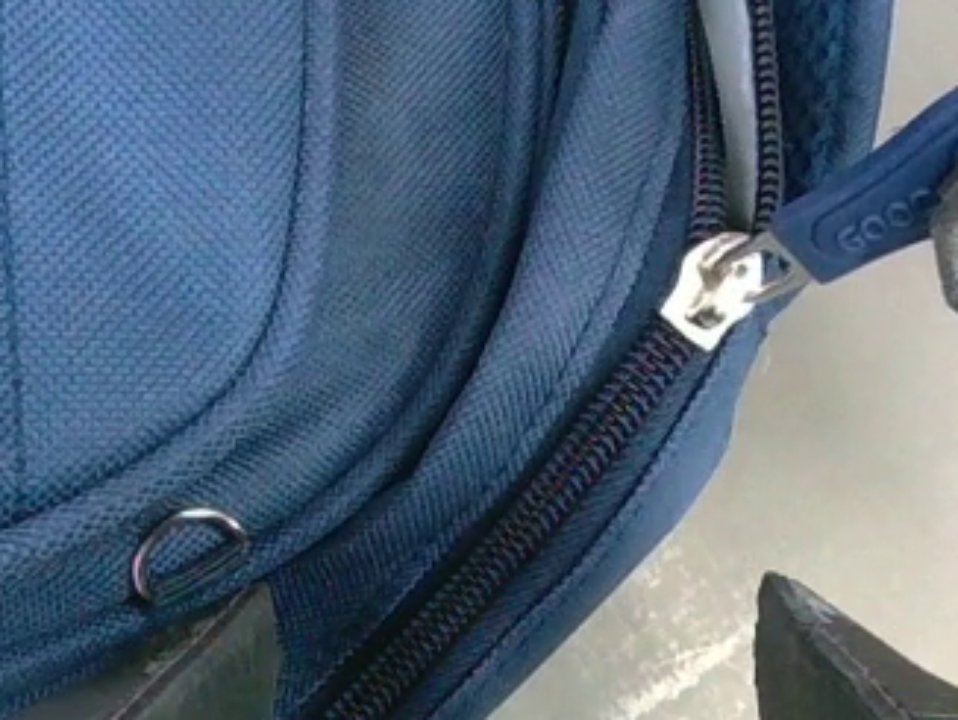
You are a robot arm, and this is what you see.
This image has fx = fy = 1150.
Question: From the camera, how far is the navy woven-fabric backpack located at (121, 195)?
Answer: Somewhere near 0.118 metres.

Question: For the navy woven-fabric backpack located at (121, 195), what's the left/right correction for the gripper?
Answer: 0.040 metres left, approximately.

